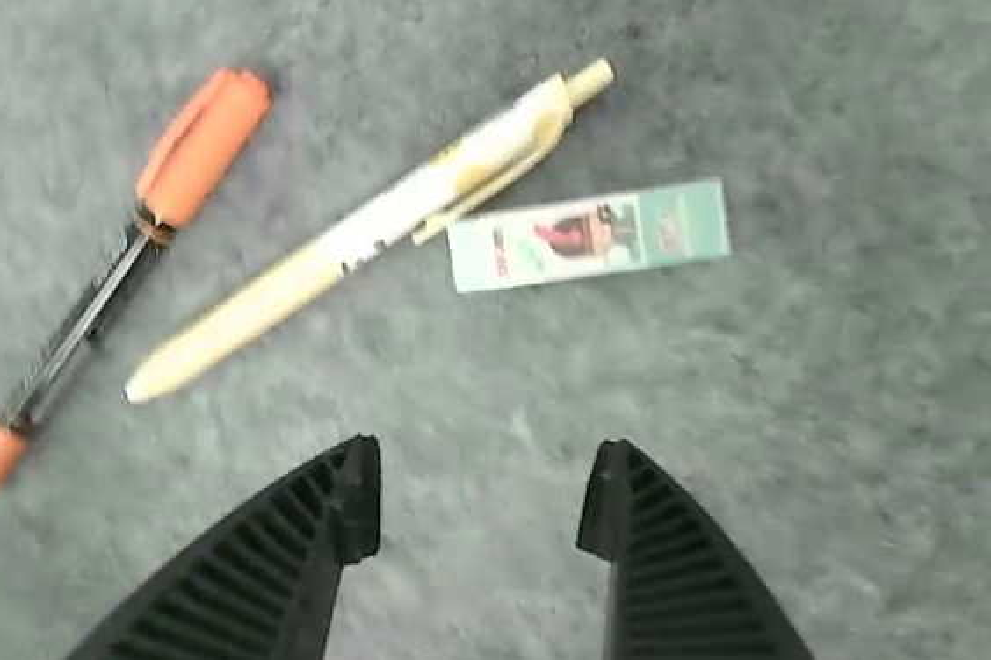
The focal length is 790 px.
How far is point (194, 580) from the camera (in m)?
0.10
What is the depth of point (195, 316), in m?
0.21
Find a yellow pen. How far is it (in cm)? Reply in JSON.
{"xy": [357, 236], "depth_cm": 19.0}
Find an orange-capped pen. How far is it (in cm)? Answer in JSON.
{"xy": [106, 316], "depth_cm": 20.9}
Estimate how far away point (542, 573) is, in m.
0.20
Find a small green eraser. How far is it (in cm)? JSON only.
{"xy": [587, 232], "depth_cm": 17.3}
